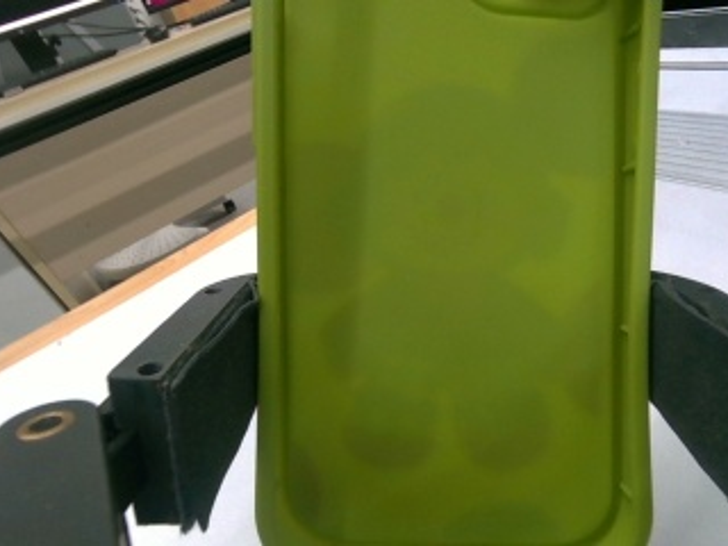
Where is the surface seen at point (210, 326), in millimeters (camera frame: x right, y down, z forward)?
(-23, 8, 76)

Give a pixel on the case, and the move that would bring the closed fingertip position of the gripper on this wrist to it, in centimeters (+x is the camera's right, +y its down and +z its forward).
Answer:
[453, 283], offset (0.0, -0.5, -1.5)

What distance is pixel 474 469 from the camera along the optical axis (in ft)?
0.323

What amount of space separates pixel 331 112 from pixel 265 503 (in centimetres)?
7.5

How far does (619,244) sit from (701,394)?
3.3cm

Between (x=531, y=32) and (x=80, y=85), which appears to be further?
(x=80, y=85)

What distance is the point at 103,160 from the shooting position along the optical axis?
1284mm

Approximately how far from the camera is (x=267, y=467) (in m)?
0.091

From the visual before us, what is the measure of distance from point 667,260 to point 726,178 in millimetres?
86

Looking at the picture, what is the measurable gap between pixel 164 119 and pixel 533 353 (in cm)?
140.5

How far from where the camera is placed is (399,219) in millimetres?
98

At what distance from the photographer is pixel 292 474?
97mm

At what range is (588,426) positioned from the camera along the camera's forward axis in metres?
0.095

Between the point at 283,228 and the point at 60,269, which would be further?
the point at 60,269

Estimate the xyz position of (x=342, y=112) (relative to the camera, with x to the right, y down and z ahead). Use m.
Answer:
(-0.004, -0.031, 0.097)

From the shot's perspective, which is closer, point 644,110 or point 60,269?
point 644,110

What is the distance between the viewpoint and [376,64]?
97 mm

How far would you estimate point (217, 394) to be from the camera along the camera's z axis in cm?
7.4
